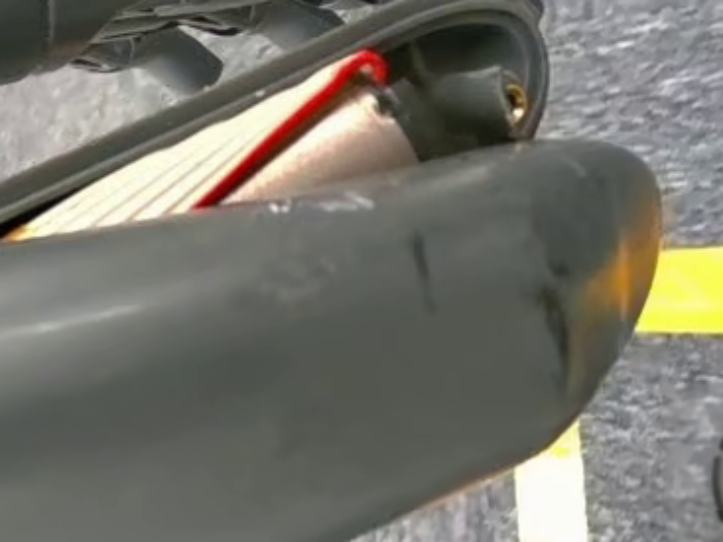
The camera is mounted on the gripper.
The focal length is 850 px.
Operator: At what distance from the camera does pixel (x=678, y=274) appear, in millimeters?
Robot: It's roughly 657 millimeters from the lens.
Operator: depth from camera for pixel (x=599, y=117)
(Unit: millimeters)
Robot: Depth: 682 millimeters.
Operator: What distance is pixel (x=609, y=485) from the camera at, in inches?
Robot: It's roughly 27.8 inches from the lens.
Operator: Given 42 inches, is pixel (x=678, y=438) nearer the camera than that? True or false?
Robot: true
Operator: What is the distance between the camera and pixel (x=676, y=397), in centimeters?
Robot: About 66.5 centimeters from the camera.
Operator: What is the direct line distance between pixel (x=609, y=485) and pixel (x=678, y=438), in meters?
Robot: Somewhere around 0.073 meters.
